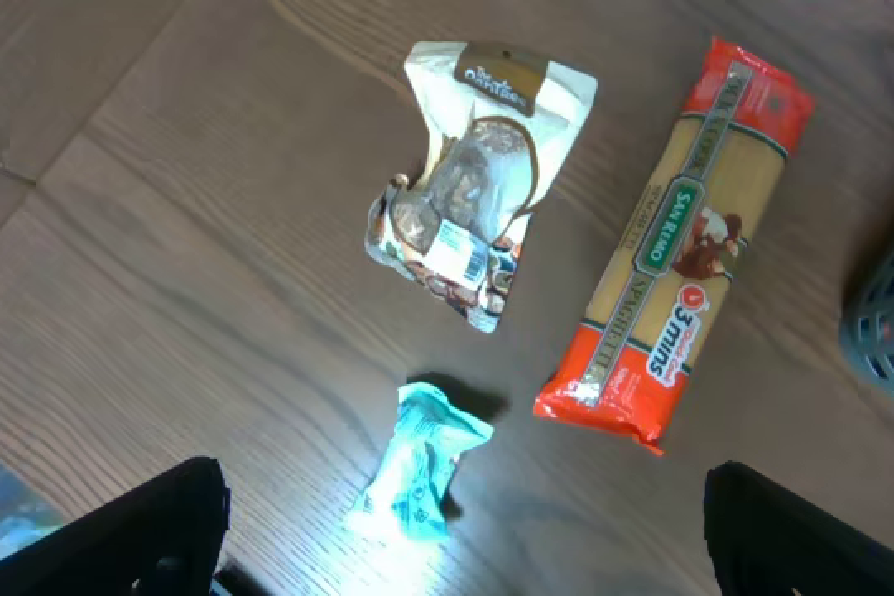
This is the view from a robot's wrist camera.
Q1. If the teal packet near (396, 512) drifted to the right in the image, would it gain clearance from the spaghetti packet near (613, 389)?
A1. no

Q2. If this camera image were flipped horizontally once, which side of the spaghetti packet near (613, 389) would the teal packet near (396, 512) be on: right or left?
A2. right

